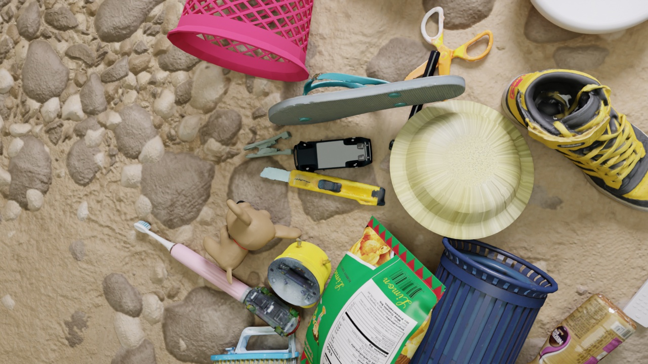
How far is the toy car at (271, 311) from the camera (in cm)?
69.2
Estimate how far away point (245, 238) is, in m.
0.624
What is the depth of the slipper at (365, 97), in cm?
59.9
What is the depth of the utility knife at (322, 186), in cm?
67.8
